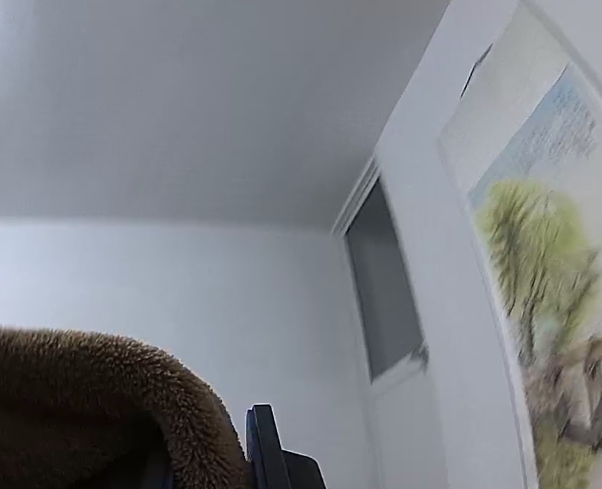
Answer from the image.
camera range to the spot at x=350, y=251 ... 2.97m
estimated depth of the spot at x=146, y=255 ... 2.56m
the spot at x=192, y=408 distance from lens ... 0.09m
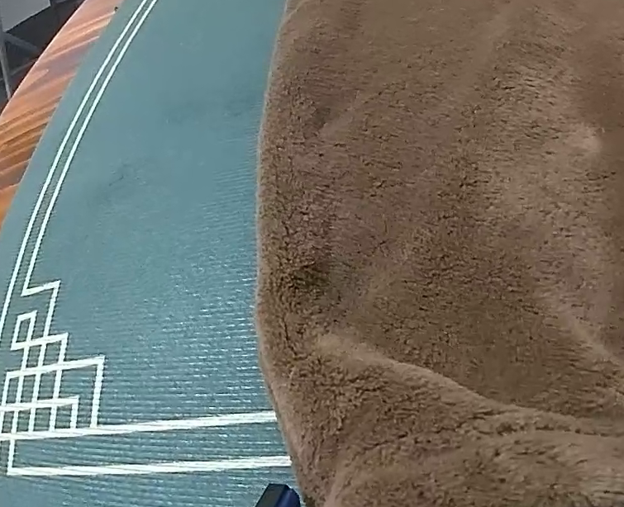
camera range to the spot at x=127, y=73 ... 0.30m
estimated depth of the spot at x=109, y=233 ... 0.22m
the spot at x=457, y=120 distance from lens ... 0.18m
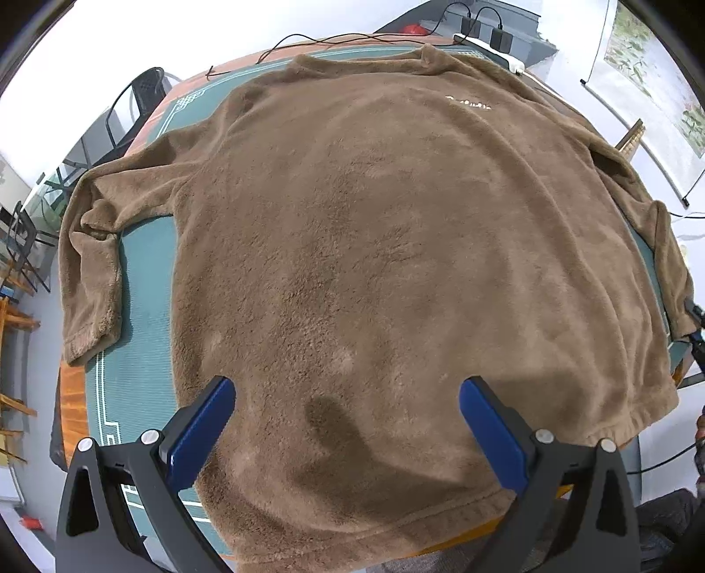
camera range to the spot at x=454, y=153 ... 0.22m
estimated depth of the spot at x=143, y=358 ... 0.19m
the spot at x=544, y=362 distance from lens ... 0.15m
